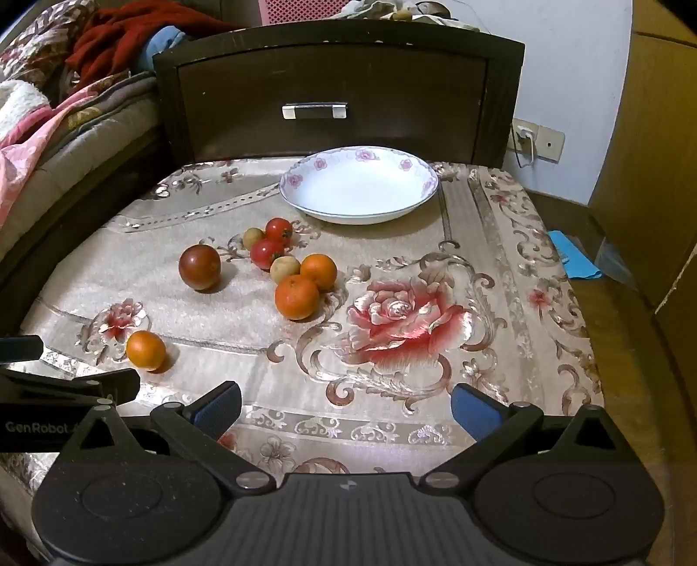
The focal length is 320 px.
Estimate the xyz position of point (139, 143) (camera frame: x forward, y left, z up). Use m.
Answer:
(0.401, 0.352, 0.272)

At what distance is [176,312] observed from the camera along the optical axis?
0.862ft

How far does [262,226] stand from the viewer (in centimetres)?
34.6

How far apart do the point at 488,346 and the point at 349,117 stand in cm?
35.4

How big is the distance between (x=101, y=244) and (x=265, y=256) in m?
0.254

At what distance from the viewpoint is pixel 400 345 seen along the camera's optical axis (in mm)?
234

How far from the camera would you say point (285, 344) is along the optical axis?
0.787 ft

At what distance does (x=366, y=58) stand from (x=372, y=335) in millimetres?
352

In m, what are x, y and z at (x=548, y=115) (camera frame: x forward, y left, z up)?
(0.618, -0.518, 0.502)

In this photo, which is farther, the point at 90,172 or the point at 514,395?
the point at 90,172

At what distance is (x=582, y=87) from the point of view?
1.741 ft

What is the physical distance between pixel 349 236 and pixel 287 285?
0.360 ft

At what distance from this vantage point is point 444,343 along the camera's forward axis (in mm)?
232

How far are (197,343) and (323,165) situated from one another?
0.283 m

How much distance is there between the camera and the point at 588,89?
52.8cm

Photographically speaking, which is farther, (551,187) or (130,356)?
(551,187)

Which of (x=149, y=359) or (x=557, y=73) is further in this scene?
(x=557, y=73)

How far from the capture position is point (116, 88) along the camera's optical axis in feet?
1.029

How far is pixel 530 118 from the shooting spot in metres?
0.638

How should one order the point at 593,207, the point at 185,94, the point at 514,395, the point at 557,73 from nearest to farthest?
the point at 514,395 → the point at 185,94 → the point at 557,73 → the point at 593,207

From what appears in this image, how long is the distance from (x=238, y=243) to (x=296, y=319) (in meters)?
0.132

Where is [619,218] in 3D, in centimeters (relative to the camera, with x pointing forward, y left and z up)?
(60.1, -70.0, 23.1)

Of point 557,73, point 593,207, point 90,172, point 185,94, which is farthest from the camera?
point 593,207
